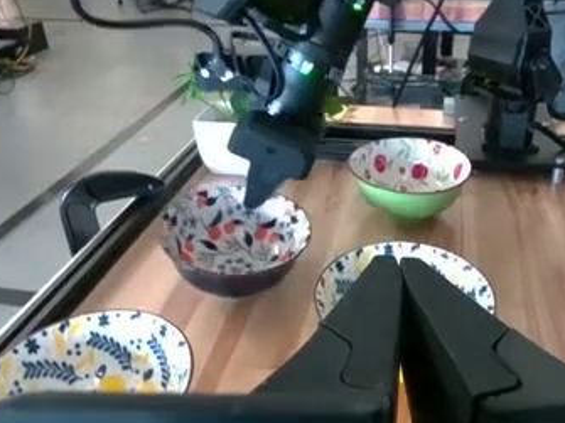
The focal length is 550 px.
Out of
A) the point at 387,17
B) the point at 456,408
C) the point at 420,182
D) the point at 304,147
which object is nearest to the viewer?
the point at 456,408

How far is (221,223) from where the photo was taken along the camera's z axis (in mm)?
514

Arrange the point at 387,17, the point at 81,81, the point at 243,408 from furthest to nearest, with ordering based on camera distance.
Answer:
the point at 81,81, the point at 387,17, the point at 243,408

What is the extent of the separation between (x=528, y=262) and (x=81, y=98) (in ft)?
10.82

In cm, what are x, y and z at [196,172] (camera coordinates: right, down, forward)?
(-9.8, -4.6, 65.5)

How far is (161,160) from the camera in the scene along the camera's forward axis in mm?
2574

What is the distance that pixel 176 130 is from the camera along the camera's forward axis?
287.4 centimetres

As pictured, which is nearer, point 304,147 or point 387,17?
point 304,147

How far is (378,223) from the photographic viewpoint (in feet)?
1.77

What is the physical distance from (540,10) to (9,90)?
3.66m

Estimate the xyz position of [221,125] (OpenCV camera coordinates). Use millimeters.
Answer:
(-64, -94, 608)

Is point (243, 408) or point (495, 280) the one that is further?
point (495, 280)

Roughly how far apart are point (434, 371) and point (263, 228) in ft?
1.42

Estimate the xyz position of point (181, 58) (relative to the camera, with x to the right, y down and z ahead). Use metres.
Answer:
(-0.715, -1.108, 4.025)

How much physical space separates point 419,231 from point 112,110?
2927mm

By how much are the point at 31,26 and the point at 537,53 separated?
14.149 ft

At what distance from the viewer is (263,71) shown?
16.72 inches

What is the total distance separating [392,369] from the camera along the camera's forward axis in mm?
62

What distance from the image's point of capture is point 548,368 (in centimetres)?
6.1

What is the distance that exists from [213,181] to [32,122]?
110.05 inches

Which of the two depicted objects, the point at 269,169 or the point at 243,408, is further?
the point at 269,169

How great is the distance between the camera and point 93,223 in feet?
1.88

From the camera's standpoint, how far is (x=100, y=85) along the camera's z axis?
3571 millimetres
